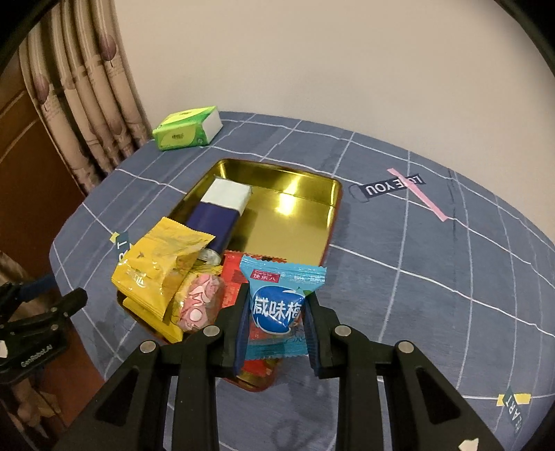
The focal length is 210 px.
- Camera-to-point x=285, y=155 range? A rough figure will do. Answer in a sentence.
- The range from the camera to point x=285, y=155 is 36 centimetres.
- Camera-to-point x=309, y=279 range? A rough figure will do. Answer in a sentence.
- The range from the camera to point x=309, y=279 is 10 centimetres.
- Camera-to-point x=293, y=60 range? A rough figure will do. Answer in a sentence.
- The range from the camera to point x=293, y=60 is 35 centimetres.
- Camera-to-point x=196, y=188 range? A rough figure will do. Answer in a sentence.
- The range from the camera to point x=196, y=188 is 26 centimetres.
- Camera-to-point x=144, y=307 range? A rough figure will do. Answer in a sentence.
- The range from the camera to point x=144, y=307 is 17 centimetres.
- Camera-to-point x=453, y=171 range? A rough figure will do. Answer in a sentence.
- The range from the camera to point x=453, y=171 is 33 centimetres.
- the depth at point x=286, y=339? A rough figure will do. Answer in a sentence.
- The z-distance from the camera to point x=286, y=339 is 10 centimetres.
